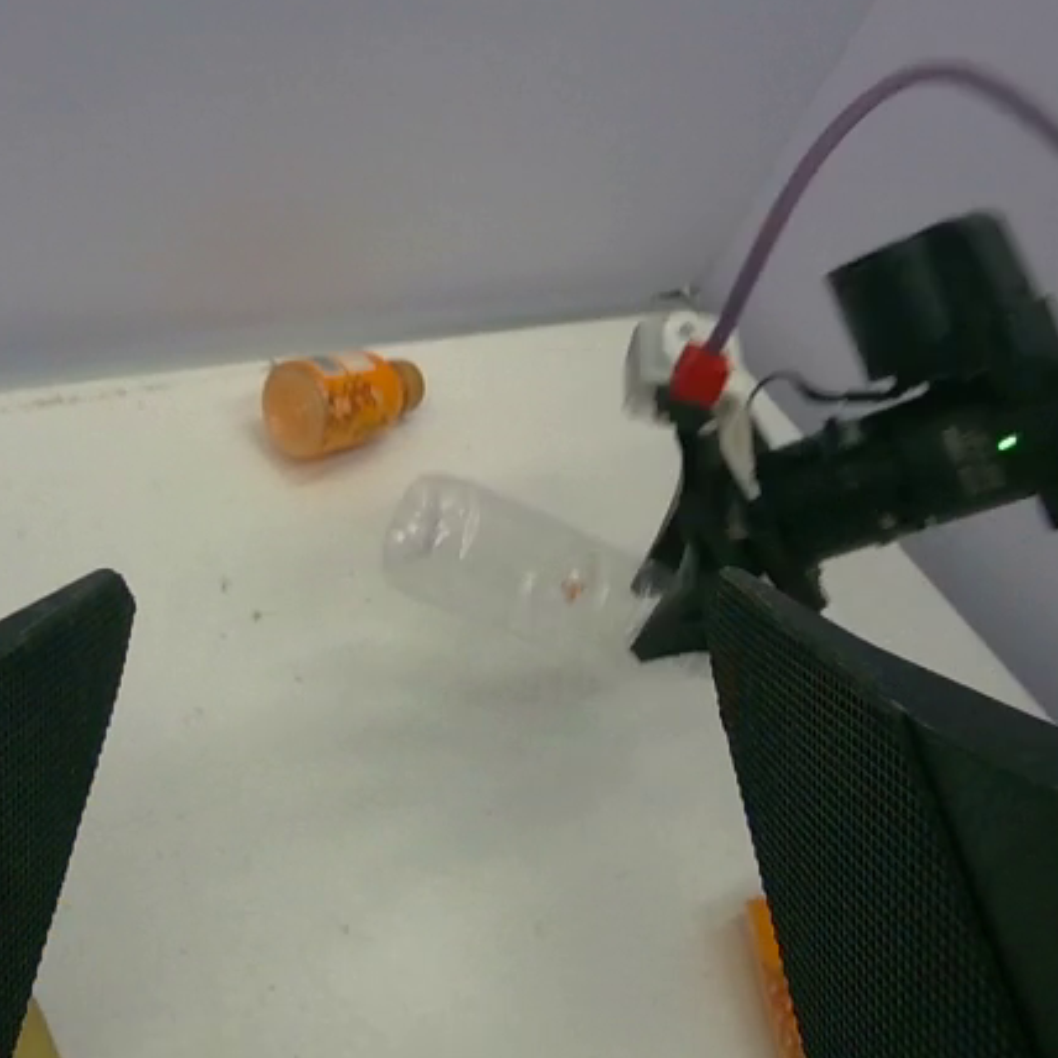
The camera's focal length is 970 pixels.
Q1. how wide the stubby orange bottle @ (330, 401) is, in centimetres? Roughly is fine.
A1. 6 centimetres.

Q2. What's your best estimate of how long the stubby orange bottle @ (330, 401) is, in centimetres? Roughly is fine.
A2. 12 centimetres.

Q3. What's the camera's distance to the stubby orange bottle @ (330, 401), in centimetres? Roughly is fine.
A3. 61 centimetres.

